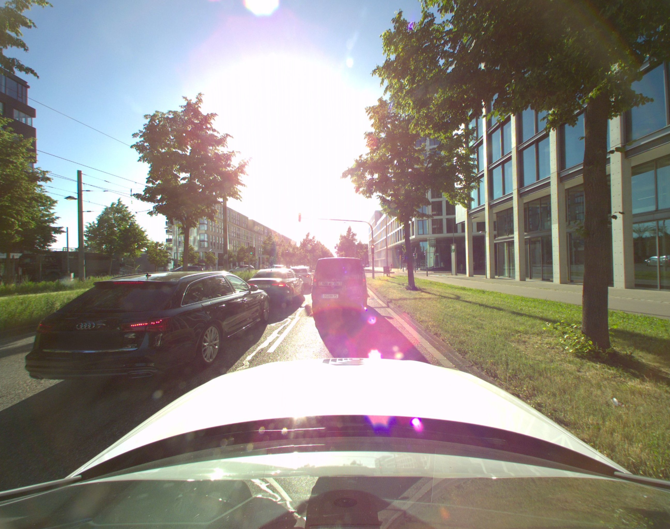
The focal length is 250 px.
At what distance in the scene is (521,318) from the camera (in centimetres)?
644

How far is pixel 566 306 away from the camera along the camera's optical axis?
847cm

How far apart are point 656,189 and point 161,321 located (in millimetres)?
21686

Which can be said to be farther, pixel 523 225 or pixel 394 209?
pixel 523 225

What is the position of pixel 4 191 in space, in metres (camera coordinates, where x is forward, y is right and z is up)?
(14.02, -18.78, 3.93)

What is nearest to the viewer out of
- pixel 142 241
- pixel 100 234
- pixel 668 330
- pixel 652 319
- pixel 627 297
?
pixel 668 330

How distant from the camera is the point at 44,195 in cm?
1568

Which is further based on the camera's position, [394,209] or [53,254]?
[53,254]

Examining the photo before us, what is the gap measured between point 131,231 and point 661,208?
37.1 metres

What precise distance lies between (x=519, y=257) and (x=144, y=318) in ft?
80.1

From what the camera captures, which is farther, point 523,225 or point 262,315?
point 523,225

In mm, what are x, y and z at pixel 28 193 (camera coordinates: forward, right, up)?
(14618, -18155, 3980)

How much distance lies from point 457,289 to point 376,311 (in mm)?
7977

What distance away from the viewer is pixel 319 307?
7974 mm

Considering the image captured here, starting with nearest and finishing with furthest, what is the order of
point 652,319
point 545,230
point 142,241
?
point 652,319, point 545,230, point 142,241

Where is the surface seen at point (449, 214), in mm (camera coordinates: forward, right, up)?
(47736, 20962, 9219)

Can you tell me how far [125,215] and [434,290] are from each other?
41192mm

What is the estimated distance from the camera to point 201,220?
619 inches

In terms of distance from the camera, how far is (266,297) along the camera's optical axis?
6904mm

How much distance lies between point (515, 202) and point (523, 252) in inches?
163

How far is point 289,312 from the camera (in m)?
8.11

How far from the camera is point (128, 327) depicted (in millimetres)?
2991

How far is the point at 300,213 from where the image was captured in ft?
76.6
